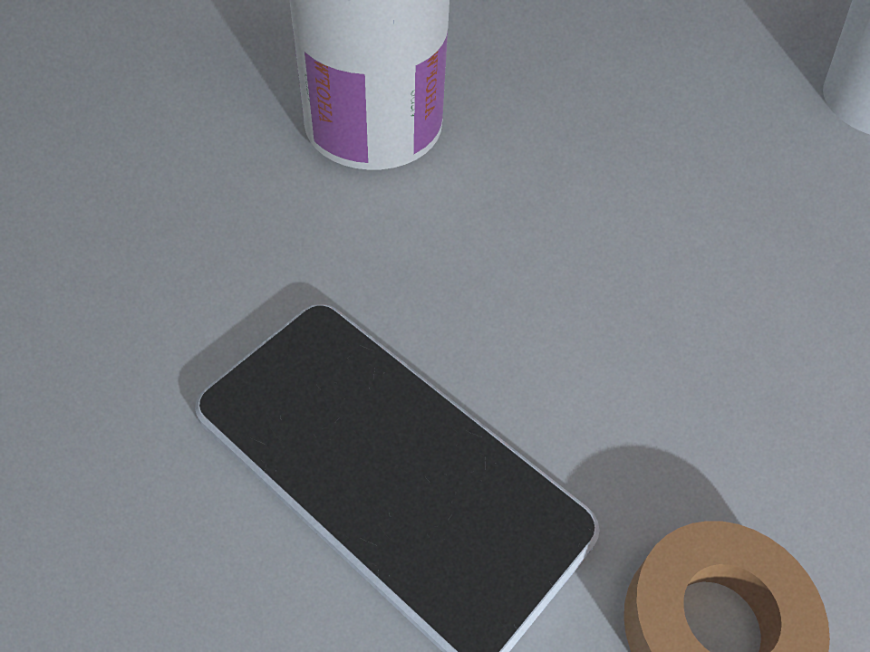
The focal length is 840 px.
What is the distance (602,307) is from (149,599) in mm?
216

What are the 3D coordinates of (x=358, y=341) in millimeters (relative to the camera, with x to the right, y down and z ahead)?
(-31, 7, 343)

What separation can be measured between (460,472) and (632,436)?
2.85 inches

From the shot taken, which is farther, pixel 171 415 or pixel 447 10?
pixel 447 10

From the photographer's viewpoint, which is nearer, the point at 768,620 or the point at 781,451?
the point at 768,620

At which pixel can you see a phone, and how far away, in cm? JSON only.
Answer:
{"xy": [400, 481], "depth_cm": 30.9}

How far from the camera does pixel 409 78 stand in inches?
14.33

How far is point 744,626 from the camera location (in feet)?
0.957

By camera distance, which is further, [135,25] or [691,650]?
[135,25]

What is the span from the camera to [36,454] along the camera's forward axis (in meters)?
0.319

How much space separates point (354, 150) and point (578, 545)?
0.207 m

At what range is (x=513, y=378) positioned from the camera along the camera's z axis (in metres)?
0.346

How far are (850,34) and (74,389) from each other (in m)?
0.400

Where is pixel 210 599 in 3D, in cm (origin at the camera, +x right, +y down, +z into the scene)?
(-7.8, 9.5, 29.0)

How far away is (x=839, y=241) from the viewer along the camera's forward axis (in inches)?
15.57

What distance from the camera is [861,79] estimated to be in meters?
0.420

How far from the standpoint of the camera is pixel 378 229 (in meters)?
0.389

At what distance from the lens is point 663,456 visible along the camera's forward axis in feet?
1.076
